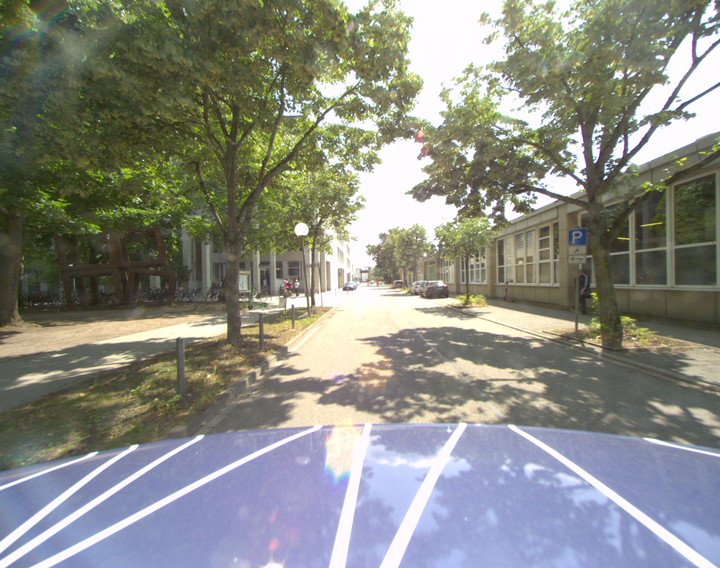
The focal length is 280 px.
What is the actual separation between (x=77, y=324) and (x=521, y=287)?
813 inches

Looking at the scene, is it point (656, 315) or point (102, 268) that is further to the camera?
point (102, 268)

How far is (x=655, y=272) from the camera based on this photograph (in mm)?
8499

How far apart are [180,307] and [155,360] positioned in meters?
13.1

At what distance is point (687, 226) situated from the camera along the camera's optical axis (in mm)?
23171

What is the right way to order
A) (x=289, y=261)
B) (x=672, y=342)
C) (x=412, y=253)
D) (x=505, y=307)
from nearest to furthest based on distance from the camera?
(x=672, y=342), (x=505, y=307), (x=412, y=253), (x=289, y=261)

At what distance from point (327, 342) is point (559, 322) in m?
8.09

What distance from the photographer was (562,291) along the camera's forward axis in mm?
11905

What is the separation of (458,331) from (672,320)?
6.04 m

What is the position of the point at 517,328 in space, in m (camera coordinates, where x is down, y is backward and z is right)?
(1.46, -8.93, 5.14)

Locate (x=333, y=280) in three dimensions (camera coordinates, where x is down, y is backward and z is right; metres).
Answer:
(-0.49, -48.02, -4.32)

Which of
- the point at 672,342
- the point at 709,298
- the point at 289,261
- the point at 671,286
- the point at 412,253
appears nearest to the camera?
the point at 672,342

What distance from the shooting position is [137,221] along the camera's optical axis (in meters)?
11.5

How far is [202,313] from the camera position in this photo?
1459cm

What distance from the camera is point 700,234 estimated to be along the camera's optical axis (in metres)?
9.64

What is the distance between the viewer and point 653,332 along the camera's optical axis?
7.46m

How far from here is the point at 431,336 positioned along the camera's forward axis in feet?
26.6

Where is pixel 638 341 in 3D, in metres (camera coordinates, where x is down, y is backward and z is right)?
(1.22, -5.72, 5.92)

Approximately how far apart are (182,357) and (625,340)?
9.69 m

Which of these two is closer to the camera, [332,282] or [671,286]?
[671,286]

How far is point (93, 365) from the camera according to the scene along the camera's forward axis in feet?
18.7

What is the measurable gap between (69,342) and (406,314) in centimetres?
1171

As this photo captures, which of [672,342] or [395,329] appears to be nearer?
[672,342]
